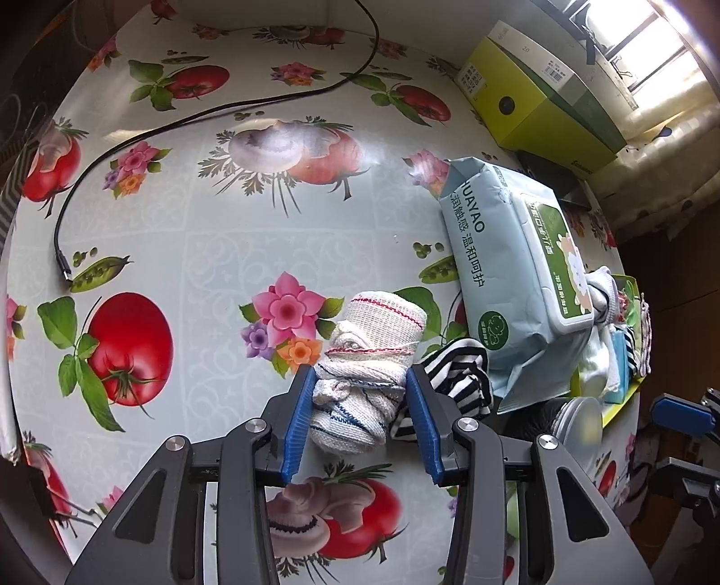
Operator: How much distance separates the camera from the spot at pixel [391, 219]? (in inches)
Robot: Roughly 7.4 inches from the viewpoint.
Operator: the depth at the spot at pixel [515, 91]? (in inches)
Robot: 8.3 inches or so.
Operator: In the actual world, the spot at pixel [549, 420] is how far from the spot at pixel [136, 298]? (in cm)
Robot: Around 27.6 centimeters.
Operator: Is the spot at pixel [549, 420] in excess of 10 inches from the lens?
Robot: nope
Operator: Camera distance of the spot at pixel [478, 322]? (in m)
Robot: Close to 0.166 meters.
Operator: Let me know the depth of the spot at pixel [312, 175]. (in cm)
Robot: I'd estimate 17.9 centimeters.
